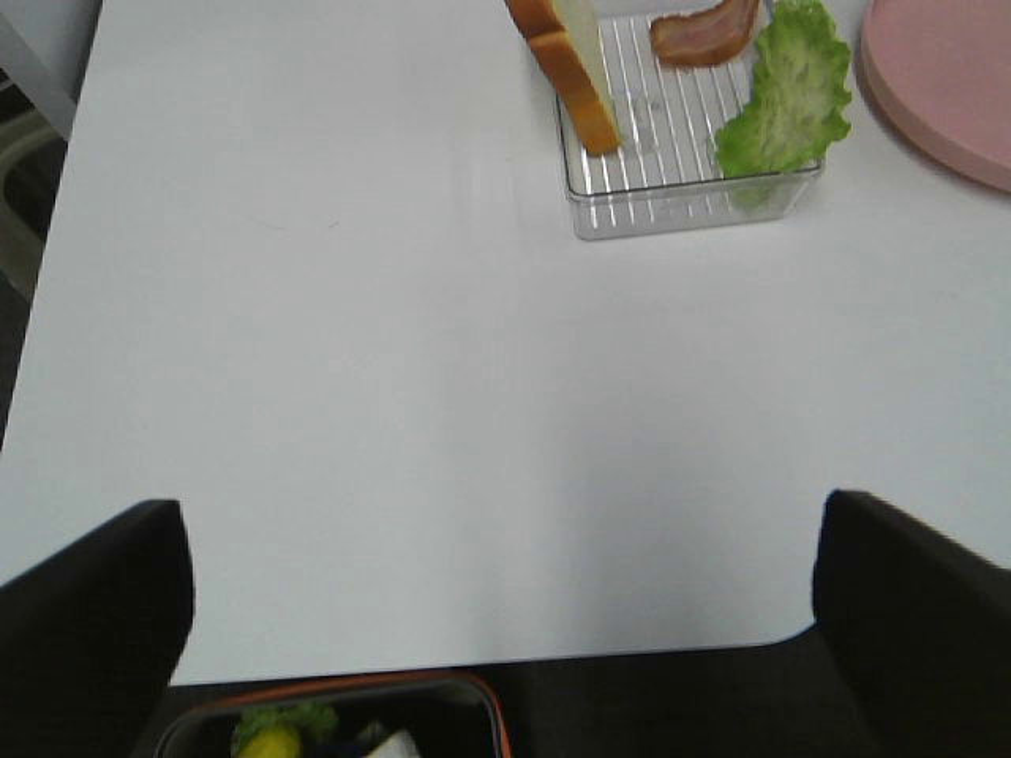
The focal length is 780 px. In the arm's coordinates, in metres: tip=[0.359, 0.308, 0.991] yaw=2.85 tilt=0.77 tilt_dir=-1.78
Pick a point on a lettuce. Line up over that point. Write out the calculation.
Lettuce: pixel (792, 119)
Going straight down, the gripper lands at: (534, 635)
Error right in the picture: about 0.140 m
Error up in the picture: about 0.257 m
Picture right, in the arm's axes = (cos(yaw), sin(yaw)) = (cos(2.85), sin(2.85)) = (-0.958, 0.287)
Picture up, in the arm's axes = (-sin(yaw), cos(yaw)) = (-0.287, -0.958)
Move = error right * picture right + error up * picture up = 0.140 * (-0.958, 0.287) + 0.257 * (-0.287, -0.958) = (-0.208, -0.206) m
New position = tip + move = (0.359, 0.308) + (-0.208, -0.206) = (0.151, 0.102) m
Length of the move = sqrt((-0.208)^2 + (-0.206)^2) = 0.293 m
Already lined up (within 0.02 m)? 0.293 >= 0.02, so no
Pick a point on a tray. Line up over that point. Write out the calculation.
Tray: pixel (637, 204)
Going straight down, the gripper lands at: (534, 635)
Error right in the picture: about 0.057 m
Error up in the picture: about 0.213 m
Picture right, in the arm's axes = (cos(yaw), sin(yaw)) = (cos(2.85), sin(2.85)) = (-0.958, 0.287)
Picture up, in the arm's axes = (-sin(yaw), cos(yaw)) = (-0.287, -0.958)
Move = error right * picture right + error up * picture up = 0.057 * (-0.958, 0.287) + 0.213 * (-0.287, -0.958) = (-0.116, -0.188) m
New position = tip + move = (0.359, 0.308) + (-0.116, -0.188) = (0.243, 0.120) m
Length of the move = sqrt((-0.116)^2 + (-0.188)^2) = 0.221 m
Already lined up (within 0.02 m)? 0.221 >= 0.02, so no
